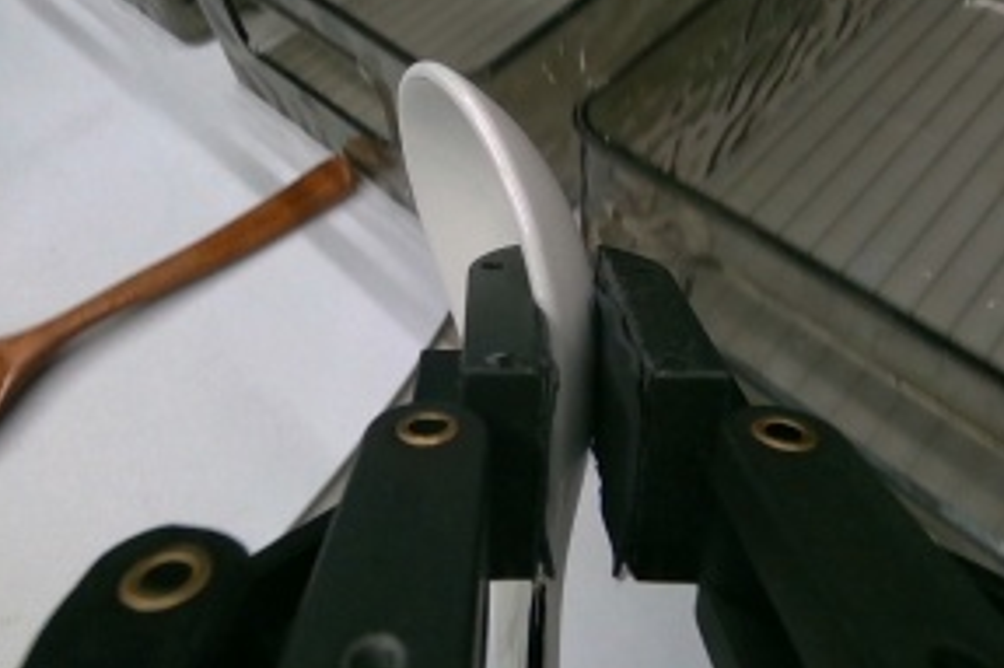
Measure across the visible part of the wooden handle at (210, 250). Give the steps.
Physical span ≈ 11.3 cm
Endpoints: (22, 358), (350, 171)
Span in pixels = √((350 - 22)² + (358 - 171)²) = 378 px
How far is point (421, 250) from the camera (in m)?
0.240
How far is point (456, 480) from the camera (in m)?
0.062
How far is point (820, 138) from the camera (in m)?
0.246
